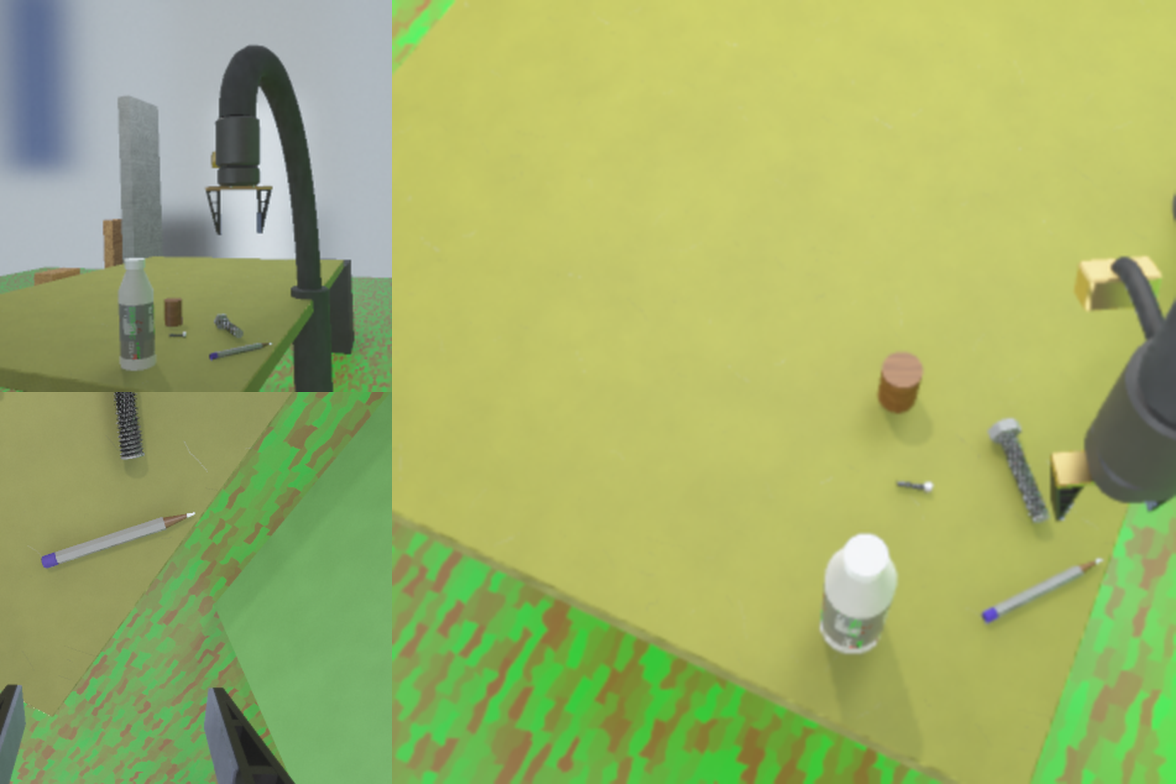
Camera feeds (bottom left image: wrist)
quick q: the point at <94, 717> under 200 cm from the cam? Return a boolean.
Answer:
true
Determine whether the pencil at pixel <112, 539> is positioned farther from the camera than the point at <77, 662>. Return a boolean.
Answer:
false
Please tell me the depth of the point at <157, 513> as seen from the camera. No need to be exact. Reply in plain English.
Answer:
About 30 cm.
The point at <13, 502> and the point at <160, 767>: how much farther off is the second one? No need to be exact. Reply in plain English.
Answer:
96 cm behind.
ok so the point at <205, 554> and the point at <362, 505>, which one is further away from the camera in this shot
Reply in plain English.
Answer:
Probably the point at <205, 554>.
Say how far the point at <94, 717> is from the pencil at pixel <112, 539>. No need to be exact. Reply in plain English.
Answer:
My estimate is 95 cm.
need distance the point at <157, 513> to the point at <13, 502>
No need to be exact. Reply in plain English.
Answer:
Estimated: 10 cm.
